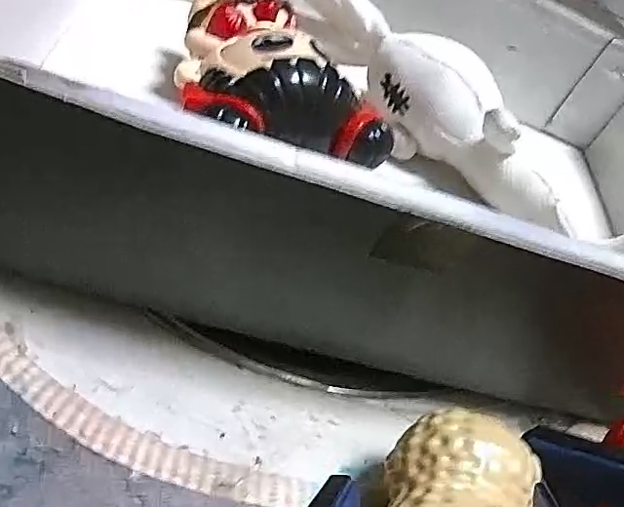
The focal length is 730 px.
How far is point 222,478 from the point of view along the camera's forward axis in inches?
7.23

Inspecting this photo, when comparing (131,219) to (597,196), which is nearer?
(131,219)

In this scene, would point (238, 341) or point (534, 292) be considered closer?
point (534, 292)

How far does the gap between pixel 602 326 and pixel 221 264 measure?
0.365 ft

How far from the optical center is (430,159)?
0.31m

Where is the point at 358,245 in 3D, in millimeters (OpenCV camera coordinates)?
(12, -2, 181)

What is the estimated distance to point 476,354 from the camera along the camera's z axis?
0.21 meters

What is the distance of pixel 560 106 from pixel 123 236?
258 mm

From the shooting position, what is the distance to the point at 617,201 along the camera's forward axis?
337 mm

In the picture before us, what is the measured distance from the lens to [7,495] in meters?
0.16

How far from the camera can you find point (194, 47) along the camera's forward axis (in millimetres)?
259

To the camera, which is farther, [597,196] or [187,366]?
[597,196]

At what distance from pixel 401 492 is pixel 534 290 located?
6.8 centimetres

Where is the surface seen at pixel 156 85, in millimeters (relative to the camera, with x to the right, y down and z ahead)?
(-63, -67, 280)

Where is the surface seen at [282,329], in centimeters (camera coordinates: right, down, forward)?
(-0.9, 2.2, 20.9)

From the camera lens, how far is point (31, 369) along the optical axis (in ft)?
0.61

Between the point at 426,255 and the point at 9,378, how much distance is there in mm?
115

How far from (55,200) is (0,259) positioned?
0.03 meters

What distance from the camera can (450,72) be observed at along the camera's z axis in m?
0.28

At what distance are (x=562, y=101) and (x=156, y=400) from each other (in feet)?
0.87

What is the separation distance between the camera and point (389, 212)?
0.17 meters

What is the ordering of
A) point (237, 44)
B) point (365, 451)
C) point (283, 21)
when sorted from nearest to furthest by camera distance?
point (365, 451)
point (237, 44)
point (283, 21)

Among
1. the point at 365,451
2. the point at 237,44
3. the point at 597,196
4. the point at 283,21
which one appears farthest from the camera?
the point at 597,196
